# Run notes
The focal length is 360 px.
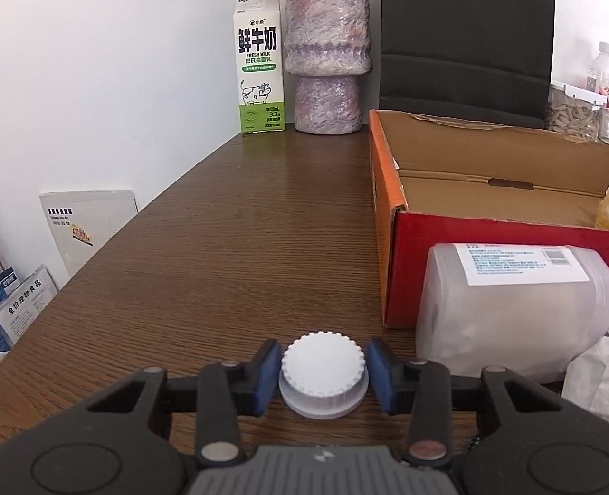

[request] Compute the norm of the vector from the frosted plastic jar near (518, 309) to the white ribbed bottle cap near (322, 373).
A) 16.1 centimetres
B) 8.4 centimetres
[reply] B
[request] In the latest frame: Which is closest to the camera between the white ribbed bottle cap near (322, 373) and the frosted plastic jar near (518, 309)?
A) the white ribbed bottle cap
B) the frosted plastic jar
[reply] B
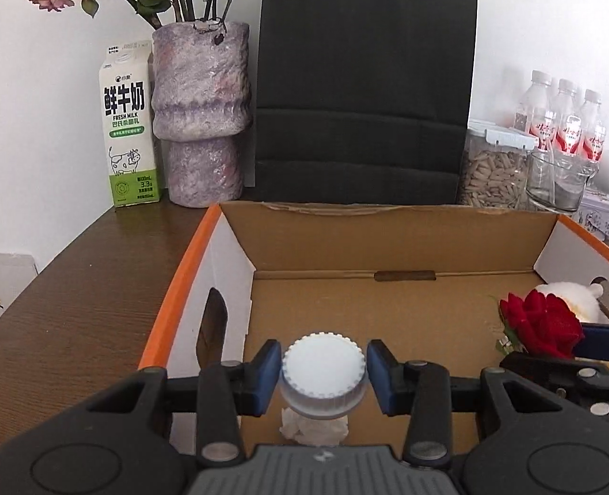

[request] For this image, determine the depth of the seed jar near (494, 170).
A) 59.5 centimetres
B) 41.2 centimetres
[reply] B
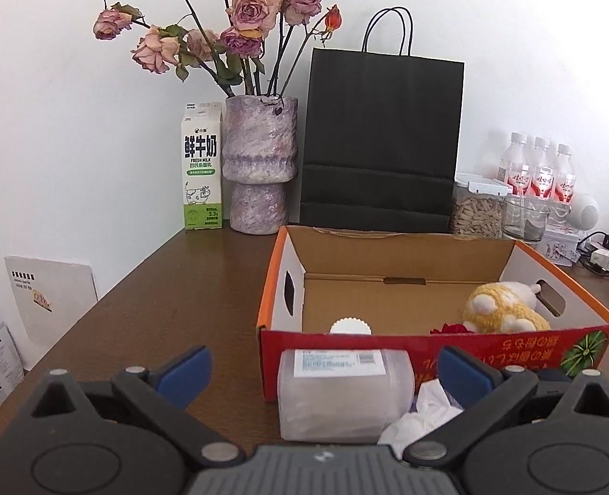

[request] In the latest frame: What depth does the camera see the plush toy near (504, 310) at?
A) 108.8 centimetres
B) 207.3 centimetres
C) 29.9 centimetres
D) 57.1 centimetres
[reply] C
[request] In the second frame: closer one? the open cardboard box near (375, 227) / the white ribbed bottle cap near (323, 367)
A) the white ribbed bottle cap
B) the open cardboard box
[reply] A
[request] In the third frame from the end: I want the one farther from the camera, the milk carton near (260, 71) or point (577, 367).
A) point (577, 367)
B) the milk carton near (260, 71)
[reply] B
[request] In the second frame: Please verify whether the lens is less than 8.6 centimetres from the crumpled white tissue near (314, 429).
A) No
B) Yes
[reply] A
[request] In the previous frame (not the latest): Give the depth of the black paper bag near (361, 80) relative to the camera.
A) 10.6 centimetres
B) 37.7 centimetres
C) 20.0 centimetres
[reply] B
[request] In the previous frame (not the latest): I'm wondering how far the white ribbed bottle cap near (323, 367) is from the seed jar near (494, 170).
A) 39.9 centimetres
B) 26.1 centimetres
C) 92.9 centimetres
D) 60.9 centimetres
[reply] A
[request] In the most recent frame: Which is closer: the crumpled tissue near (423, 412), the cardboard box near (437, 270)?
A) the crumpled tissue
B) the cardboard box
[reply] A
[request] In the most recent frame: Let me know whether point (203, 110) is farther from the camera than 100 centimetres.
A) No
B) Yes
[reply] A
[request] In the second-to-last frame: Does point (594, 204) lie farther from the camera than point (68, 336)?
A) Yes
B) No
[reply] A
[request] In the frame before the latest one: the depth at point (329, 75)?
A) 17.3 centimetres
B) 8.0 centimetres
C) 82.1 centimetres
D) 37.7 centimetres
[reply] D
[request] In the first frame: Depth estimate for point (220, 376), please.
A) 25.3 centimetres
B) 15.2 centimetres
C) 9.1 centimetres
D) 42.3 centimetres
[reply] C
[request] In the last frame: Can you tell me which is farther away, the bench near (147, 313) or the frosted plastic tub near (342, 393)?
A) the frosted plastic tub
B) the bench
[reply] B
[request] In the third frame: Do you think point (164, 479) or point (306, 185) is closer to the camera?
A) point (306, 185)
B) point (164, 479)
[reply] B
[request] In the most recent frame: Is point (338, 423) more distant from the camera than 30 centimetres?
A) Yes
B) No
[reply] B
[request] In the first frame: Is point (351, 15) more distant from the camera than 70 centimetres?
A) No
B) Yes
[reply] A
